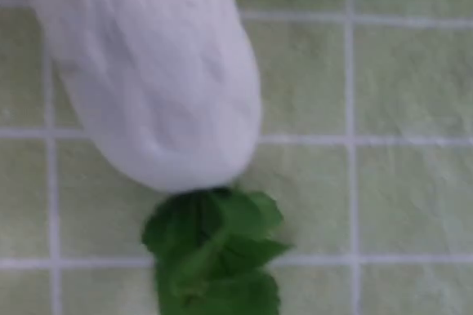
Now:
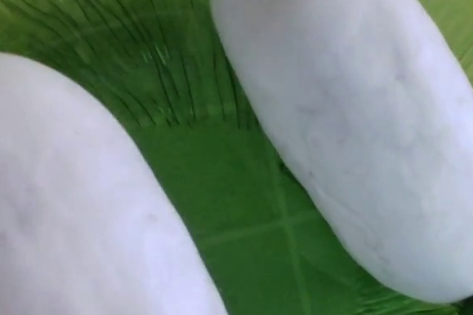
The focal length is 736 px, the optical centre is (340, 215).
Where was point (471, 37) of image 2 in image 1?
out of view
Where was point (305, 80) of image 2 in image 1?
out of view
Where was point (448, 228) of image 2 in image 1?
out of view
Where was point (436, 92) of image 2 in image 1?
out of view
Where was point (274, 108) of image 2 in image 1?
out of view
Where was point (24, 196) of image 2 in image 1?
out of view
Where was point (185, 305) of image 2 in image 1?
out of view
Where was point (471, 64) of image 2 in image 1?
out of view
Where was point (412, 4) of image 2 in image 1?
out of view
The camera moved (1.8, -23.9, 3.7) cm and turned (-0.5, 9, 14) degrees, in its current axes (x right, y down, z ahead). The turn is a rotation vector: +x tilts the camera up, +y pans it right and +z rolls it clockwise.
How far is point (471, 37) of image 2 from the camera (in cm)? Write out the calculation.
In image 1: out of view, so can't triangulate
Depth by eye ≈ 22.0 cm
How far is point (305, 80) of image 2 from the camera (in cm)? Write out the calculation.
In image 1: out of view, so can't triangulate
Depth by eye ≈ 19.1 cm
